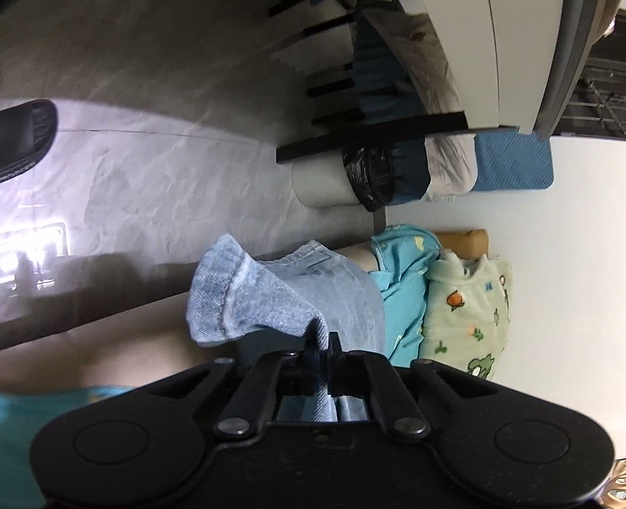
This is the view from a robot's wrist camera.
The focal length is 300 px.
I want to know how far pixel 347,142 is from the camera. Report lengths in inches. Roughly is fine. Approx. 28 in
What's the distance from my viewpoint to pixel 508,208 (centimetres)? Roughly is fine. Approx. 105 cm
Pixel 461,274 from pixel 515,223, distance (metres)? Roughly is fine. Approx. 0.62 m
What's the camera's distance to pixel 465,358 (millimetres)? Approx. 726 mm
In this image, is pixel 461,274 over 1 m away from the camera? No
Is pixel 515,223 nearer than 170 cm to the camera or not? Yes
